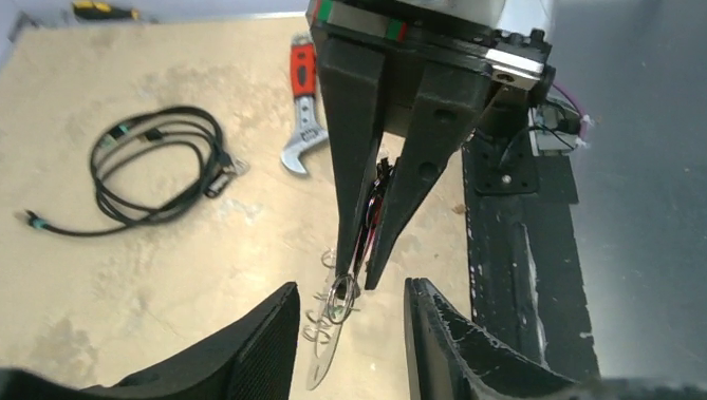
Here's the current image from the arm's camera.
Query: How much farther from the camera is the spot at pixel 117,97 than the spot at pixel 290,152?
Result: The spot at pixel 117,97 is 11.3 cm farther back.
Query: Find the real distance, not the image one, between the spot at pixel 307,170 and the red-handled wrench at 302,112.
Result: Approximately 8.6 cm.
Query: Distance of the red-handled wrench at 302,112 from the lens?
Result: 60.0 cm, roughly.
